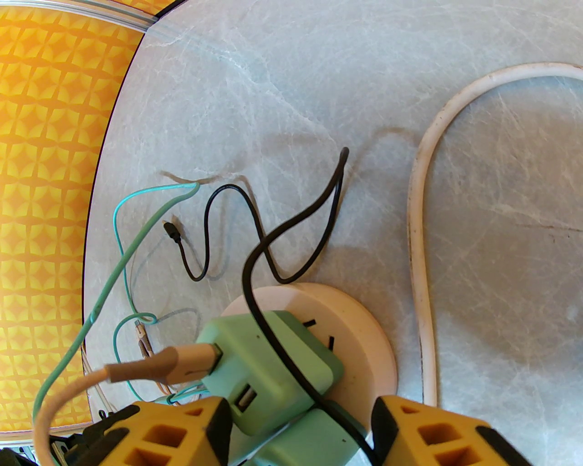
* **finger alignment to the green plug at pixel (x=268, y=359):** 1.2 centimetres left, 0.3 centimetres up
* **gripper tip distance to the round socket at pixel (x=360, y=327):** 4.5 centimetres
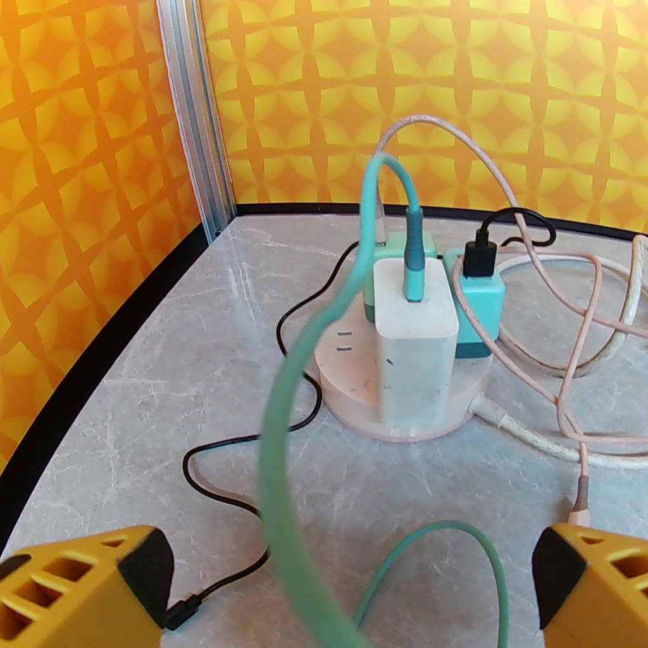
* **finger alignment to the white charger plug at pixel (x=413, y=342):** 3.6 centimetres right, 0.9 centimetres up
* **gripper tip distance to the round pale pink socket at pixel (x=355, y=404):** 11.4 centimetres
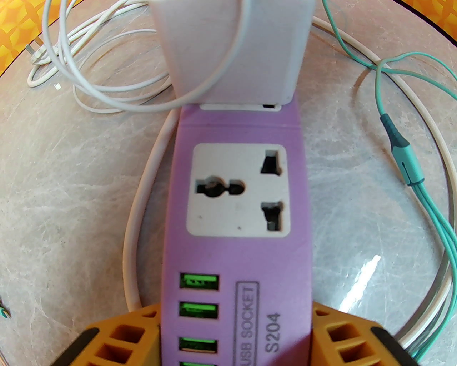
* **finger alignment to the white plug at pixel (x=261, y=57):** 1.6 centimetres right, 9.0 centimetres up
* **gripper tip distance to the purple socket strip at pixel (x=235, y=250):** 3.5 centimetres
